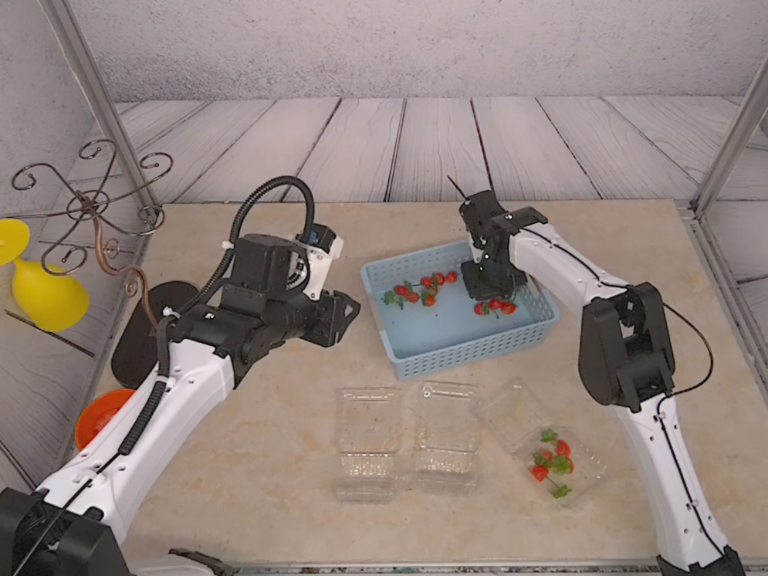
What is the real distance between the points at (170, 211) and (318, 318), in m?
0.671
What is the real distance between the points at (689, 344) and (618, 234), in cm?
26.9
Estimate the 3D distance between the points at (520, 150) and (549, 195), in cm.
14.9
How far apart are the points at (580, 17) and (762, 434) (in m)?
0.730
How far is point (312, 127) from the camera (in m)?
1.123
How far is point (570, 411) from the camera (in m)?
0.944
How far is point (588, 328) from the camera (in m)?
0.655
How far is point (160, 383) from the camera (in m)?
0.513
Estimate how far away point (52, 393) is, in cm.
91.9
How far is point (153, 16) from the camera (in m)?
0.959
